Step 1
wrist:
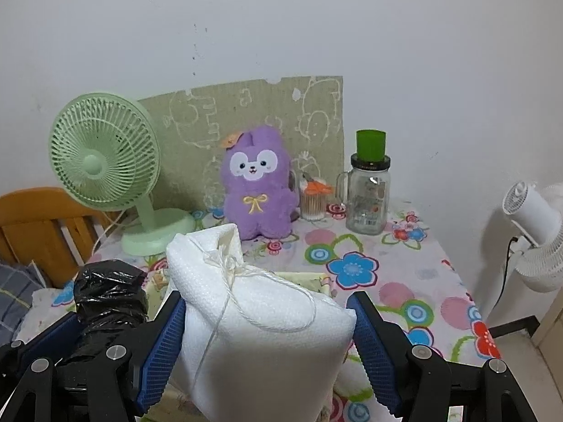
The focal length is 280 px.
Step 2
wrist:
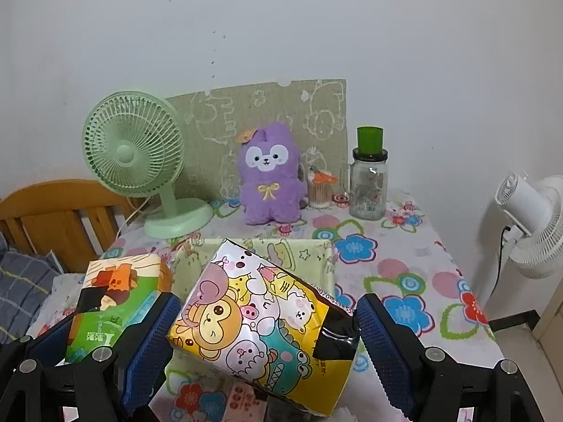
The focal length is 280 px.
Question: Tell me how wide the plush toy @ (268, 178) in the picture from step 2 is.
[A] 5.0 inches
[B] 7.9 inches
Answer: A

